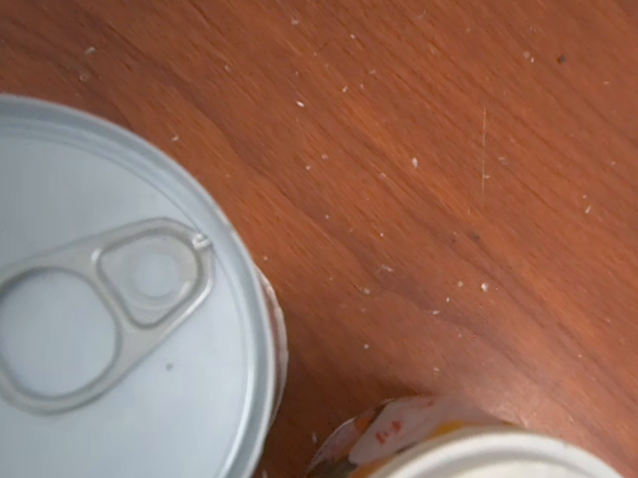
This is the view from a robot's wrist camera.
camera depth of the red-brown wooden floor near (526,45): 16.3 cm.
sensor-to-point at (183,292) distance: 8.6 cm.
depth of the point at (180,78): 15.7 cm.
far object the point at (603,466) vs the point at (434,179): The point at (434,179).
proximity winner the point at (84,342) vs the point at (460,165): The point at (84,342).
